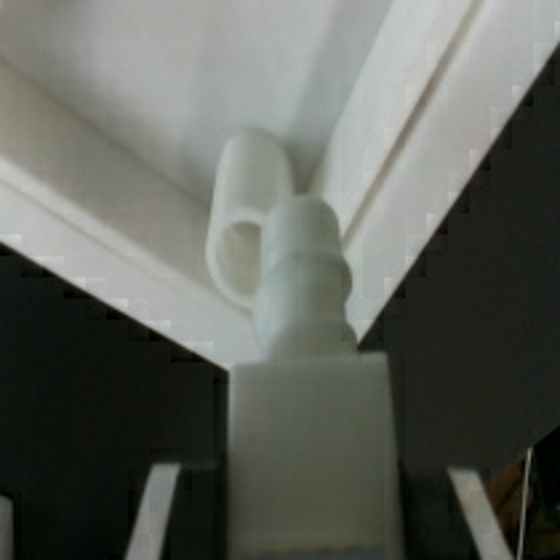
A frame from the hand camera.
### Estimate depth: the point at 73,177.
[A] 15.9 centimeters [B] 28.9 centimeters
[A]

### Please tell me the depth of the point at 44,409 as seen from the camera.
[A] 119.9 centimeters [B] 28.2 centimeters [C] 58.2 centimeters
[B]

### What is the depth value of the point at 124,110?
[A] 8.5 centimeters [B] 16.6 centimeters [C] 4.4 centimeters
[B]

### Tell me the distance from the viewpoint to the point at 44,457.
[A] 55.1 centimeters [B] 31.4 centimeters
[B]

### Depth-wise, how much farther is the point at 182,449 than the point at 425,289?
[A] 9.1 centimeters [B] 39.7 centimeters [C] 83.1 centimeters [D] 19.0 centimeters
[A]

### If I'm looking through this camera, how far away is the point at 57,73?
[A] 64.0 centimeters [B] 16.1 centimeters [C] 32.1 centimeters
[B]

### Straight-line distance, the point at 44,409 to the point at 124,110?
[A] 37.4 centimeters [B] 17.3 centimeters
[B]

